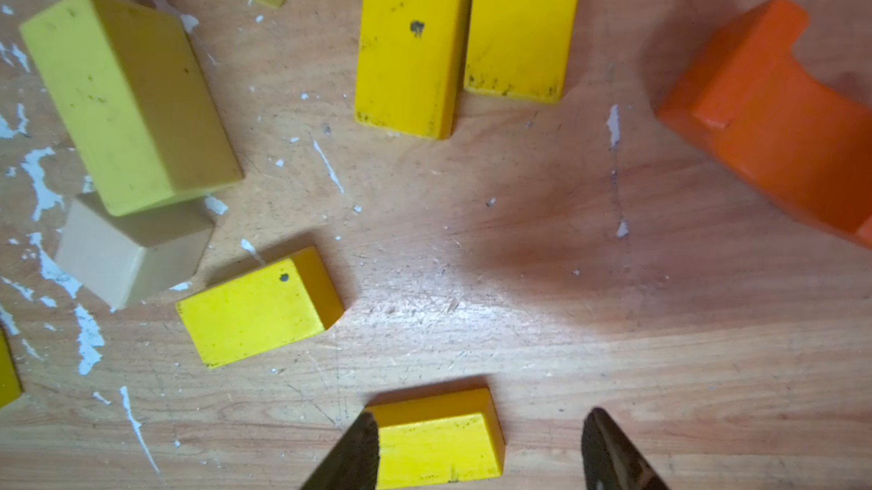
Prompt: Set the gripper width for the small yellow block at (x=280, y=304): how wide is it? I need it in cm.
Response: 2.9 cm

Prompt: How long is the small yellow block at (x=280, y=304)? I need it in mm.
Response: 62 mm

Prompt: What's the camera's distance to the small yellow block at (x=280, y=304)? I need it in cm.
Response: 13.7 cm

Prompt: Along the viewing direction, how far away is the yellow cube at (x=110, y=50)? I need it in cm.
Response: 10.7 cm

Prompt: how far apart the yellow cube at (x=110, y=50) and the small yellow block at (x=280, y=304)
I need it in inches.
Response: 3.5 in

